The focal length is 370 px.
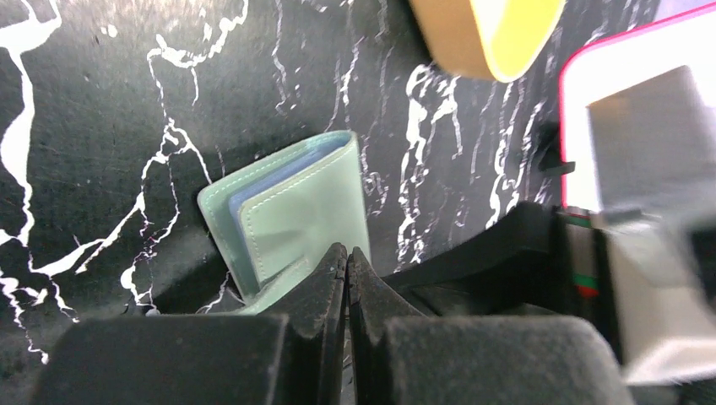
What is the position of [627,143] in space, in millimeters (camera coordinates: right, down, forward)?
(65, -15, 84)

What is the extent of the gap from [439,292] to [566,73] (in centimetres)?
26.8

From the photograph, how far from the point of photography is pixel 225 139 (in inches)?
6.16

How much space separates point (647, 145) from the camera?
0.265 feet

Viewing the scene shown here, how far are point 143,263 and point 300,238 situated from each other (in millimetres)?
66

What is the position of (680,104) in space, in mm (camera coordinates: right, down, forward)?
(72, -22, 79)

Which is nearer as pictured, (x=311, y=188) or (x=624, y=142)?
(x=624, y=142)

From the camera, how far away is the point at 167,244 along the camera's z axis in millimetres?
153

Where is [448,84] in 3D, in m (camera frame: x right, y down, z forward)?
(0.067, -0.083, 0.250)

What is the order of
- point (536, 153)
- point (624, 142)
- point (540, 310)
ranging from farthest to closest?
point (536, 153) → point (540, 310) → point (624, 142)

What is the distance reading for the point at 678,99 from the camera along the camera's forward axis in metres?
0.08

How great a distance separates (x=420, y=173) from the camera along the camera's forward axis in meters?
0.26

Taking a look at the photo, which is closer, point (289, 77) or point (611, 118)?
point (611, 118)

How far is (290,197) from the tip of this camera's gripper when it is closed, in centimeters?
3.2

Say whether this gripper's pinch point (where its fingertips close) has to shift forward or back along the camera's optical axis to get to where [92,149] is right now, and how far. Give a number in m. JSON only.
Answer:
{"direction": "back", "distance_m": 0.024}

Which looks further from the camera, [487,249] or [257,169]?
[257,169]

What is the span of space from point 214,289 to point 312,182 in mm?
72

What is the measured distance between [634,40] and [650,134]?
29.4 centimetres

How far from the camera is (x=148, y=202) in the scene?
143 mm

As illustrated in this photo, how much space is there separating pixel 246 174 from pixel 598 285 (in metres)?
0.14

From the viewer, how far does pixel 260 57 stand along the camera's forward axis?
0.15m

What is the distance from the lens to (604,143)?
0.09 meters

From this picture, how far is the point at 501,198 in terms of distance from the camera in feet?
1.21

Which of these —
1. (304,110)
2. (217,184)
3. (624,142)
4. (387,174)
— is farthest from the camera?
(387,174)

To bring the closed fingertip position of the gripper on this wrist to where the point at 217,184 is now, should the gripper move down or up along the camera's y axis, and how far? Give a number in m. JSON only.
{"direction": "up", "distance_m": 0.027}

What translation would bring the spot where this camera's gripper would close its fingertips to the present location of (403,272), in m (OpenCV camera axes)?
(0.027, 0.014, 0.028)

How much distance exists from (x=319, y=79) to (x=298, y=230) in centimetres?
7.5
